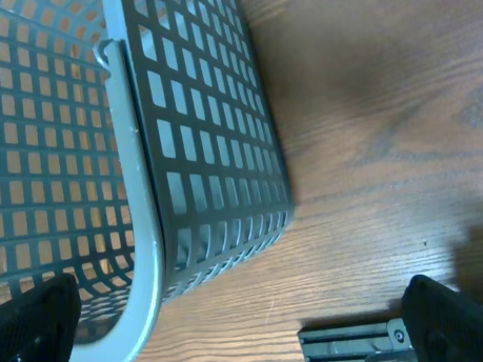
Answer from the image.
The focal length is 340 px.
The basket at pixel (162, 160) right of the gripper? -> no
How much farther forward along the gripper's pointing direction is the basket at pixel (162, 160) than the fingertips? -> 0.098 m
